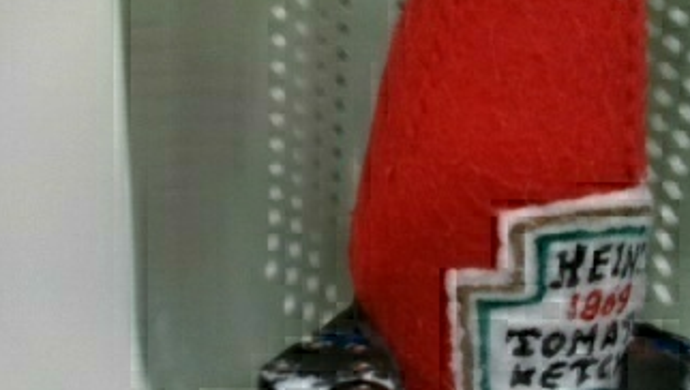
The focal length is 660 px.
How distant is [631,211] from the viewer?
13.9 centimetres

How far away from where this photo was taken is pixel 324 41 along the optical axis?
18.5 cm

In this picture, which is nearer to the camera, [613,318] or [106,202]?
[613,318]

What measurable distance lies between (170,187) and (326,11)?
0.069m

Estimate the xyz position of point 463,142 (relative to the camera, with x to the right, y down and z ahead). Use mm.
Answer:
(25, -11, 138)

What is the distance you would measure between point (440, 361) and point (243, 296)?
0.270 ft

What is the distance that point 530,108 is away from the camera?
5.34 inches

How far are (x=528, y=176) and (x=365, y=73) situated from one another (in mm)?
68

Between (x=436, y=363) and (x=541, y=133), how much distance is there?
53 millimetres

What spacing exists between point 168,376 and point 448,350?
0.104 meters

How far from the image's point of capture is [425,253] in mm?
142

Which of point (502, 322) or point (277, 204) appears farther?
point (277, 204)

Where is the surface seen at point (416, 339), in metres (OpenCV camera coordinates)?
(0.016, 0.032, 0.144)

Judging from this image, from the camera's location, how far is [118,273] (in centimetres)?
20.4

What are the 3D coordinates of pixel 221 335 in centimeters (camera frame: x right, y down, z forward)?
(-3.8, 4.4, 20.6)

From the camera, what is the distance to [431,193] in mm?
140

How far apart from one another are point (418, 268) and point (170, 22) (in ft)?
0.334

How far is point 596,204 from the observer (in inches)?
5.36

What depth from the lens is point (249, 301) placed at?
20.5cm

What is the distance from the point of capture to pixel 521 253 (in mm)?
136
